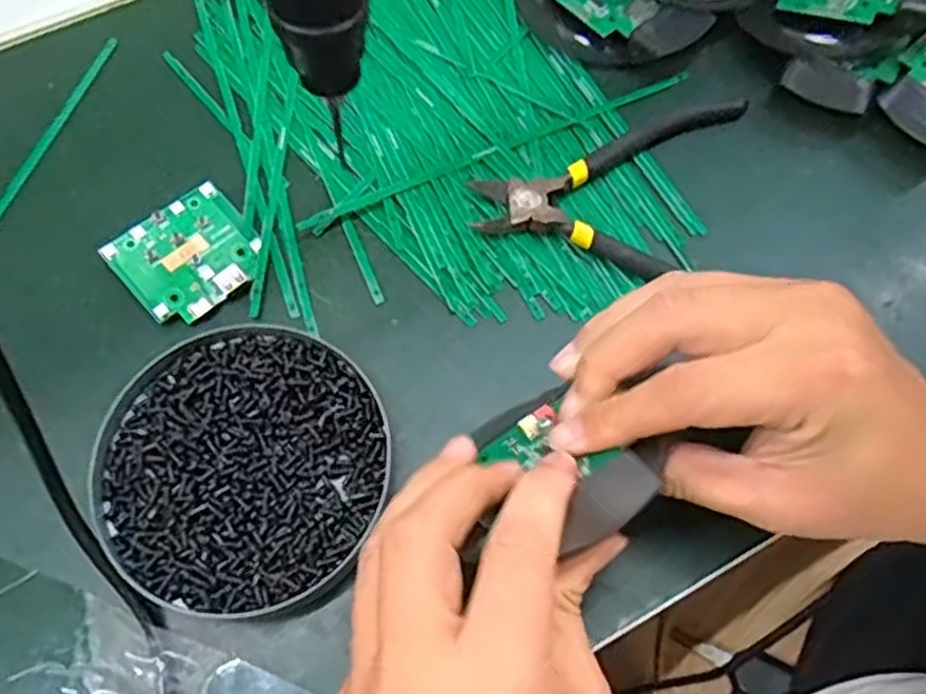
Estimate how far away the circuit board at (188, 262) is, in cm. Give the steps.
Opposite edges: (130, 294), (239, 213)
Actual size: about 6.1 cm
Apparent size = sqrt((239 - 130)^2 + (294 - 213)^2) = 136 px
Focal length: about 770 px
Distance from the camera = focal length * actual size / apparent size = 770 * 6.1 / 136 = 34.5 cm
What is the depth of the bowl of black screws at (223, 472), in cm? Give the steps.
Opposite edges: (90, 472), (391, 472)
Actual size: about 12.0 cm
Apparent size = 391 - 90 = 301 px
Distance from the camera = focal length * actual size / apparent size = 770 * 12.0 / 301 = 30.7 cm
